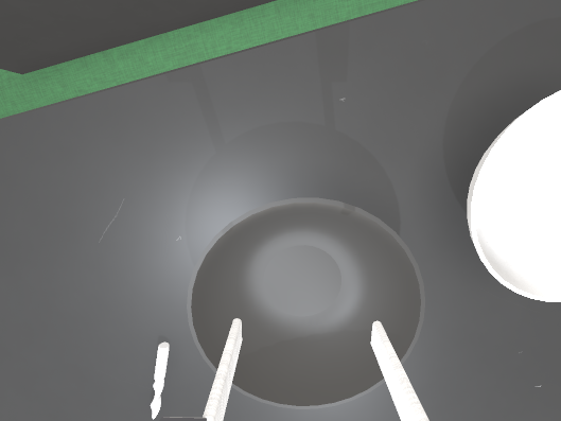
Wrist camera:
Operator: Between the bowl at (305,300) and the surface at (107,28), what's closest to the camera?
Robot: Looking at the bowl at (305,300) and the surface at (107,28), the camera sits closer to the bowl at (305,300).
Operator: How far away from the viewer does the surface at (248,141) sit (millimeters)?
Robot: From the lens, the surface at (248,141) is about 200 millimetres away.
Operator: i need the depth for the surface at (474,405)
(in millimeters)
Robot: In this image, the depth of the surface at (474,405) is roughly 256 millimetres.
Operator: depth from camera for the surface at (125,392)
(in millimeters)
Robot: The camera is separated from the surface at (125,392) by 262 millimetres.
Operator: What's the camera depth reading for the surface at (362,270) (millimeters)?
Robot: Looking through the camera, the surface at (362,270) is about 214 millimetres away.
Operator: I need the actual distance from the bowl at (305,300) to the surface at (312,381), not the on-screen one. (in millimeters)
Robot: Straight-line distance, the bowl at (305,300) to the surface at (312,381): 61 millimetres.
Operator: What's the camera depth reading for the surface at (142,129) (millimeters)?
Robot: Measured from the camera, the surface at (142,129) is 200 millimetres away.
